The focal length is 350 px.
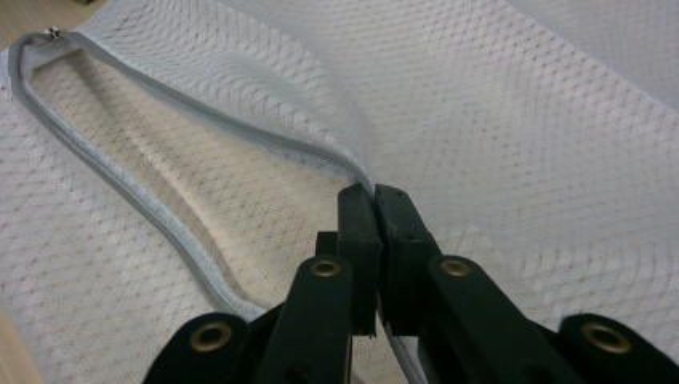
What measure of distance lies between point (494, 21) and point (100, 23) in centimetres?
23.3

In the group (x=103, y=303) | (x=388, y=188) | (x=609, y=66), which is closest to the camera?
(x=388, y=188)

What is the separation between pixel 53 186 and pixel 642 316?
0.283 meters

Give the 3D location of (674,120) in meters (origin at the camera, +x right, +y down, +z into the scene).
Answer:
(0.170, -0.036, 0.175)

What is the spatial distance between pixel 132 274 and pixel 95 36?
0.468ft

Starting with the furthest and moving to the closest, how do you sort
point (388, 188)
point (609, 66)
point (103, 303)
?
point (609, 66)
point (103, 303)
point (388, 188)

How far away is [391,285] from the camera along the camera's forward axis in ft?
0.258

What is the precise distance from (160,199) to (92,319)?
60 mm

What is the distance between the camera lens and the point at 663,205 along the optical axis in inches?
6.55

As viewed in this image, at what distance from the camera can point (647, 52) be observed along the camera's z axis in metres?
0.204

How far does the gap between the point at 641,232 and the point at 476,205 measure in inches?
3.01

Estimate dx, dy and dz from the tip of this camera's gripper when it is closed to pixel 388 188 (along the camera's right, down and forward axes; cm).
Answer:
(0.7, -0.8, 0.1)

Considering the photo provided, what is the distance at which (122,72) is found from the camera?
0.633 ft

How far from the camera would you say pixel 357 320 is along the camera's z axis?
8.0 centimetres

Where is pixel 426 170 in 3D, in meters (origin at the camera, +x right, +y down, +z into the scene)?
(0.045, -0.011, 0.177)

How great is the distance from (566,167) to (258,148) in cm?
15.9

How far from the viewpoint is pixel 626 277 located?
6.11 inches

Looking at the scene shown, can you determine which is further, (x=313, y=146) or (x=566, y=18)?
(x=566, y=18)

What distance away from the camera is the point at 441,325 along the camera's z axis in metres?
0.065

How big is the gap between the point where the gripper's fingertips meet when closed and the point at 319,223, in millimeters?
62

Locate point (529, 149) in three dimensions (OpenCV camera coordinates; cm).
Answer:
(10.0, -2.2, 18.2)

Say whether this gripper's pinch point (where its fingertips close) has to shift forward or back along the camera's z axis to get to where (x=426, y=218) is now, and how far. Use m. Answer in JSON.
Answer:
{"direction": "forward", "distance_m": 0.056}

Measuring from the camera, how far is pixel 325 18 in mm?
208

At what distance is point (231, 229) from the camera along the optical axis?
167mm

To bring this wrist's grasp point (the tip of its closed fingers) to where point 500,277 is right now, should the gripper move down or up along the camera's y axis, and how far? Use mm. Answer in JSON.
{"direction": "down", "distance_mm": 33}

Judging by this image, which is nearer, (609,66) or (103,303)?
(103,303)

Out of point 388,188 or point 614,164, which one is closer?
point 388,188
